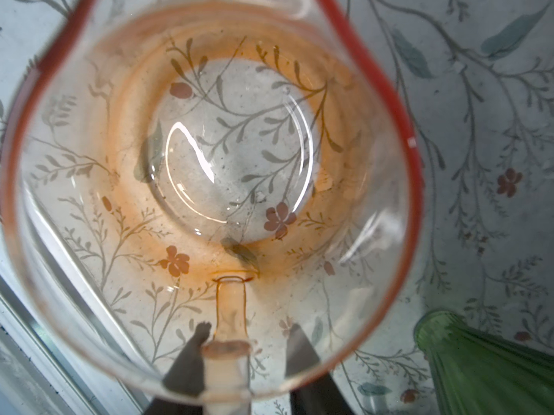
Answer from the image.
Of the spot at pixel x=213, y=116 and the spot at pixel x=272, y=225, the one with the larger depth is the spot at pixel x=272, y=225.
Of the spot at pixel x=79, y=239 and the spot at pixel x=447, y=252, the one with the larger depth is the spot at pixel x=447, y=252.
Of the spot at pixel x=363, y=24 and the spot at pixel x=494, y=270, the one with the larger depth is the spot at pixel x=494, y=270.
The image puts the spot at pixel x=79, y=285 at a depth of 133 mm.
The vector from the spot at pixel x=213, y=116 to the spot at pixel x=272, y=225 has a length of 61 mm.
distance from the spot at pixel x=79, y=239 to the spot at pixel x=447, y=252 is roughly 204 mm
